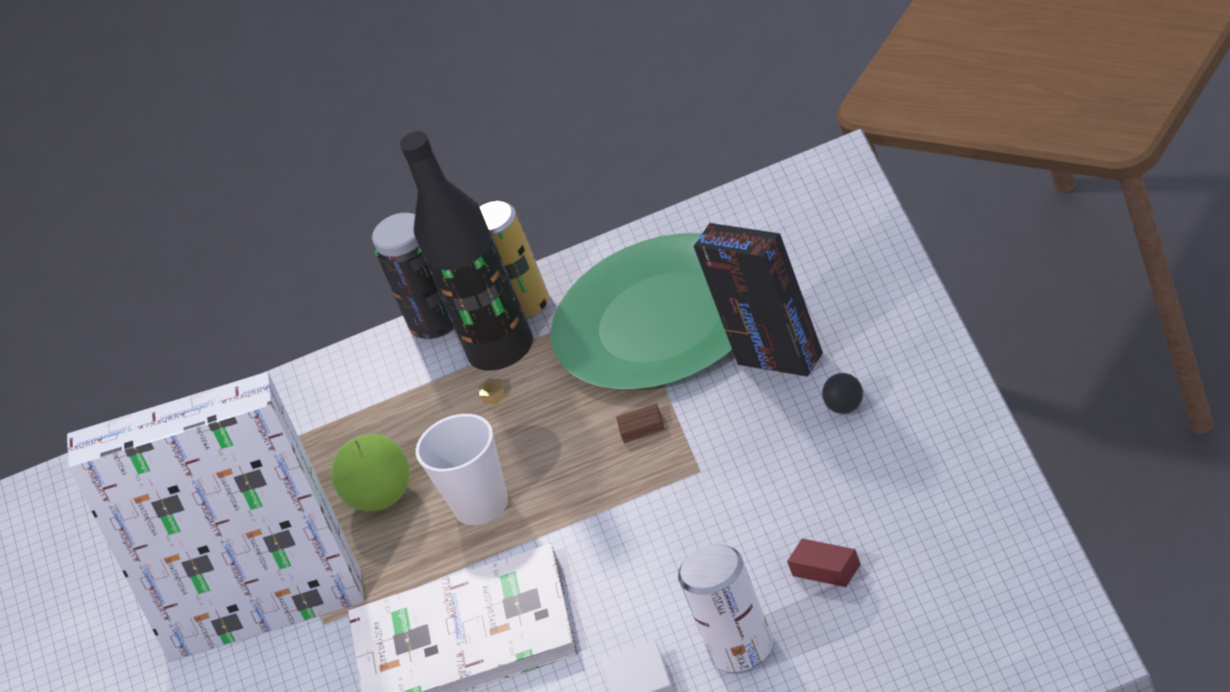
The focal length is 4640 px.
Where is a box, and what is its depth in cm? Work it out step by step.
Position in the image: (215, 516)
Opposite edges: (118, 563), (314, 471)
Size in the image = √((314 - 118)² + (563 - 471)²) = 217 px
True size ≈ 22.5 cm
Depth = focal length × true size / size in the image = 4640 × 22.5 / 217 = 481.1 cm
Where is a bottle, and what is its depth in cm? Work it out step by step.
Position in the image: (465, 264)
Opposite edges: (426, 263), (491, 235)
Size in the image = √((491 - 426)² + (263 - 235)²) = 71 px
True size ≈ 7.6 cm
Depth = focal length × true size / size in the image = 4640 × 7.6 / 71 = 496.7 cm
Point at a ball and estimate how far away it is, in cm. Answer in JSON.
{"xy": [842, 392], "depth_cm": 478.2}
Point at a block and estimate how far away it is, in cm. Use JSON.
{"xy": [640, 423], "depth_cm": 486.9}
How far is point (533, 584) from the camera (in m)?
4.732
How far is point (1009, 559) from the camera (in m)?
4.587
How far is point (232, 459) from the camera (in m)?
4.668
